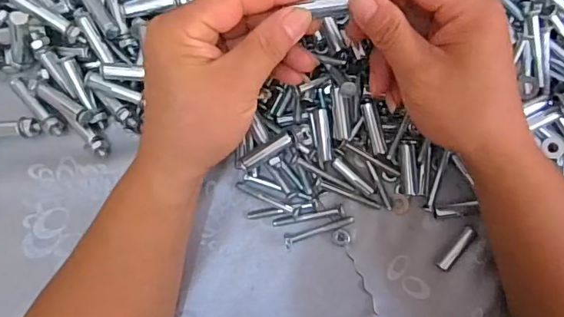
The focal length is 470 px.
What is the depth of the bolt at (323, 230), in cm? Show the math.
Edges: (284, 243), (353, 217)
Real size ≈ 5.7 cm
Size in the image = √((353 - 284)² + (243 - 217)²) = 74 px
Distance = focal length · real size / size in the image = 470 · 5.7 / 74 = 36.2 cm
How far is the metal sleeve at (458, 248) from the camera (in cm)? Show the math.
Edges: (473, 228), (440, 269)
Real size ≈ 4.1 cm
Size in the image = √((473 - 440)² + (269 - 228)²) = 53 px
Distance = focal length · real size / size in the image = 470 · 4.1 / 53 = 36.4 cm
